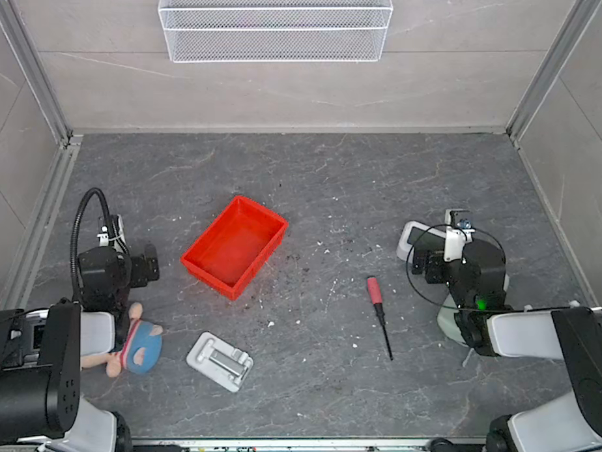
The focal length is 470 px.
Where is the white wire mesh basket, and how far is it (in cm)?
(200, 16), 92.1 cm
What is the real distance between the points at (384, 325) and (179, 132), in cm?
69.1
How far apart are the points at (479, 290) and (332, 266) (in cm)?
32.3
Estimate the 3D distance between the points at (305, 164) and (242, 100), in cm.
22.5
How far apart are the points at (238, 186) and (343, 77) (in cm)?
36.7
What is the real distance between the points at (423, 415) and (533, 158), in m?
0.750
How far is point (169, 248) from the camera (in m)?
1.016
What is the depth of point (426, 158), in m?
1.191
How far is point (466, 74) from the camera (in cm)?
114.3
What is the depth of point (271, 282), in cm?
96.2
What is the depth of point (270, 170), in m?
1.154
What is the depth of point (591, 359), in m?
0.470
